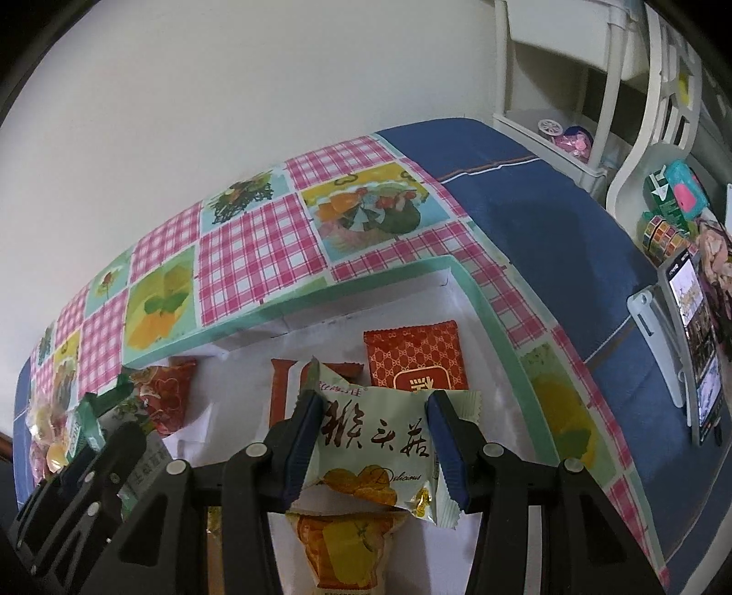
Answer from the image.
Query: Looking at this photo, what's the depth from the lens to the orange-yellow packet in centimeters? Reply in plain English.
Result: The camera is 9.7 cm from the orange-yellow packet.
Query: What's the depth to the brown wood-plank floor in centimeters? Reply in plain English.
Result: No brown wood-plank floor in view, so I can't say.
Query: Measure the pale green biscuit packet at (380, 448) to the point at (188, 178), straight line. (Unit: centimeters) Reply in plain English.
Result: approx 38.7 cm
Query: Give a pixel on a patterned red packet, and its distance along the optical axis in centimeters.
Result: (413, 354), 16.9 cm
